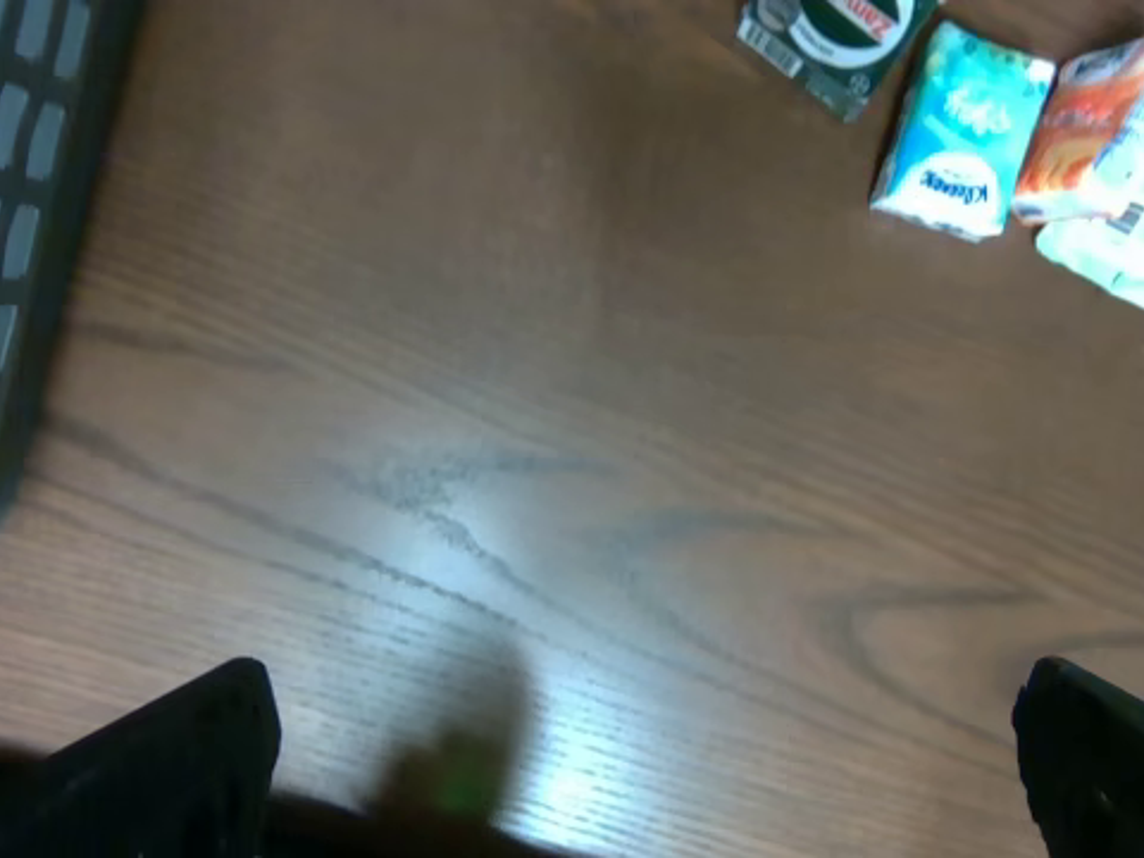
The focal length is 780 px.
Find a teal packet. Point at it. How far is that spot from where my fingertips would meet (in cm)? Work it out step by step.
Where the fingertips would meet: pixel (630, 704), depth ≈ 9.5 cm
Teal packet: pixel (975, 98), depth ≈ 31.4 cm
Forward = object depth − fingertip depth = 31.4 − 9.5 = 21.9 cm
Right of the fingertips ≈ 13.9 cm
Down from the fingertips ≈ -17.0 cm
Distance = √(forward² + right² + down²) = √(21.9² + 13.9² + (-17.0)²) = 31.0 cm
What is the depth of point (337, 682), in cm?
34.7
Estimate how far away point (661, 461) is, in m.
0.35
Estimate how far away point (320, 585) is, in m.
0.34
